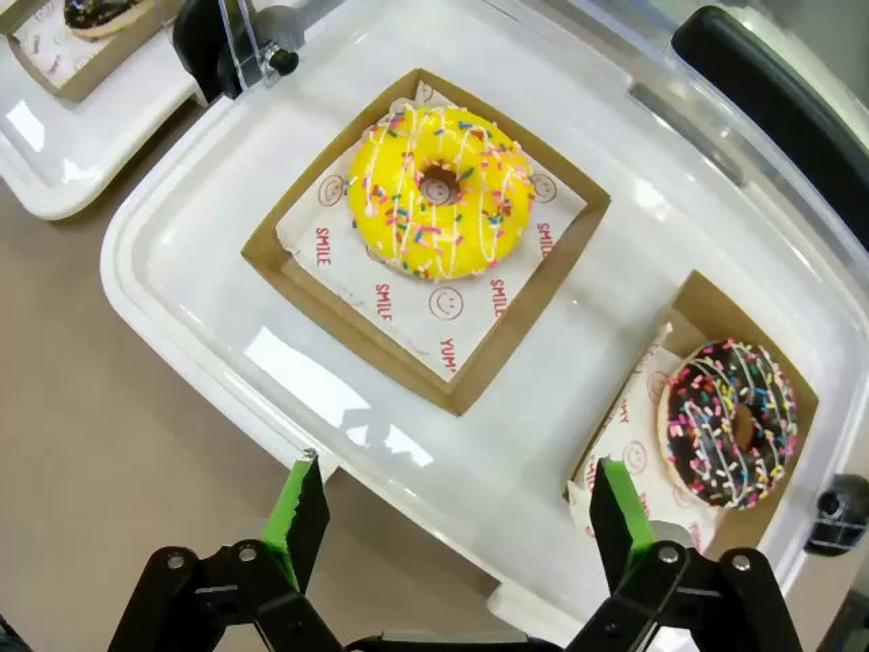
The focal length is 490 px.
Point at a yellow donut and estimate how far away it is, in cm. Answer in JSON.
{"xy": [451, 231], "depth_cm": 22.8}
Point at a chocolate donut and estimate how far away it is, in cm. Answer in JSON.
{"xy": [728, 374], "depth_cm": 22.9}
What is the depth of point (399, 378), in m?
0.238
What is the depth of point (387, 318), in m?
0.249
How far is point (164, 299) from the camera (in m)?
0.229
